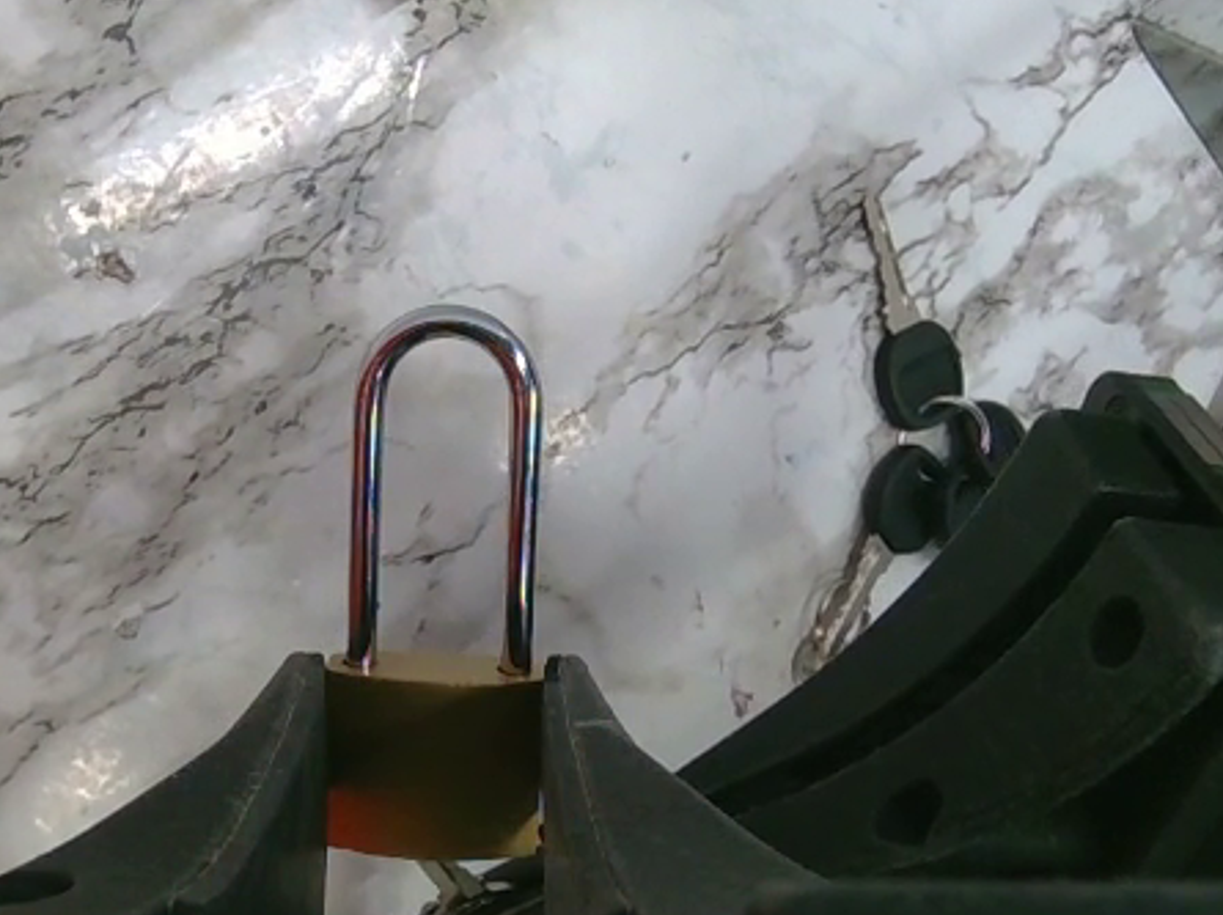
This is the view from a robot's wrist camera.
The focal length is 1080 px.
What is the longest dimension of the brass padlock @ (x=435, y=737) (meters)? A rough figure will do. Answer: 0.07
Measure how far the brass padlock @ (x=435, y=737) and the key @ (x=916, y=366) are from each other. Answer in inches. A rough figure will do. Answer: 8
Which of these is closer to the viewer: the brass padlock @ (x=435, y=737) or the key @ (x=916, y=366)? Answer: brass padlock
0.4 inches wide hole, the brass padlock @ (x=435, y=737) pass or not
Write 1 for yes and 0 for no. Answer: 0
